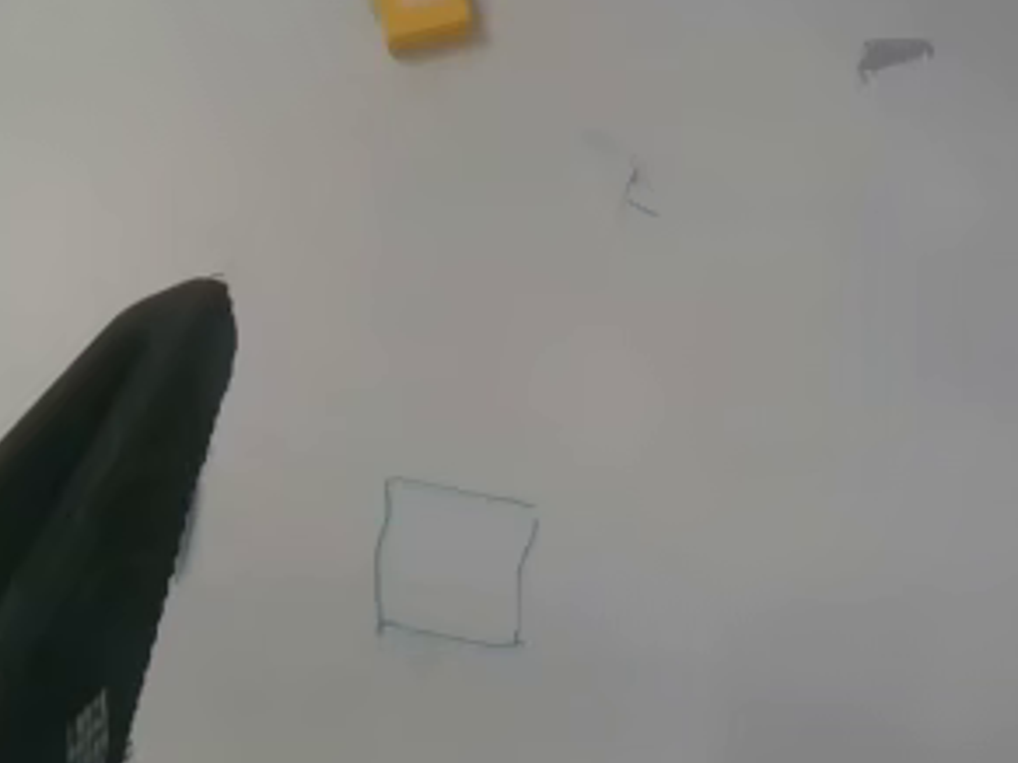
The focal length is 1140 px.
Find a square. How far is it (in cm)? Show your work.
Pixel: (456, 537)
Endpoints: (443, 633), (464, 491)
Apparent size = √((464 − 443)² + (633 − 491)²) = 144 px
True size ≈ 4.6 cm
Depth = focal length × true size / apparent size = 1140 × 4.6 / 144 = 36.4 cm
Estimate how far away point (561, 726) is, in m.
0.366
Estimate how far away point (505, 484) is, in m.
0.375
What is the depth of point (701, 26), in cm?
39.9
